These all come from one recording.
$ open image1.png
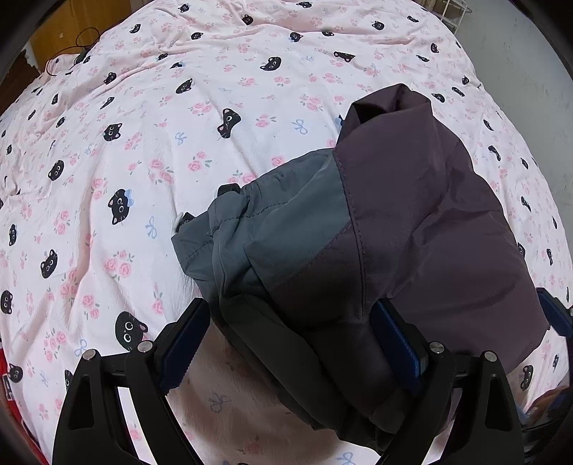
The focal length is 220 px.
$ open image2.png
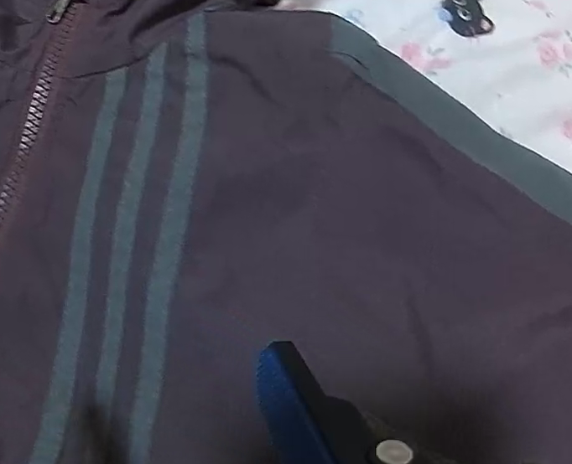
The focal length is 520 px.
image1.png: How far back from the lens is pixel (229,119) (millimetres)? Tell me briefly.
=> The range from the camera to pixel (229,119) is 171 mm.
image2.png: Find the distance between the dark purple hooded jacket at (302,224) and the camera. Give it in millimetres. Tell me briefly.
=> From the lens, the dark purple hooded jacket at (302,224) is about 172 mm away.
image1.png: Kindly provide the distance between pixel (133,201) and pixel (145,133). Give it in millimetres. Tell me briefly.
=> The vector from pixel (133,201) to pixel (145,133) has a length of 90 mm.
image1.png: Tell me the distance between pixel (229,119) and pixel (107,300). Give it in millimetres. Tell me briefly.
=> The 3D distance between pixel (229,119) and pixel (107,300) comes to 182 mm.
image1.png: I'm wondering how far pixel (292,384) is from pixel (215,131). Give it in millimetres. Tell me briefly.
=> The distance from pixel (215,131) to pixel (292,384) is 206 mm.
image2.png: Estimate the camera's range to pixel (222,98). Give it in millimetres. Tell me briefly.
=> Looking through the camera, pixel (222,98) is about 185 mm away.
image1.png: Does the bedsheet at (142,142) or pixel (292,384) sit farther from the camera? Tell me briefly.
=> For the bedsheet at (142,142) versus pixel (292,384), the deeper object is the bedsheet at (142,142).
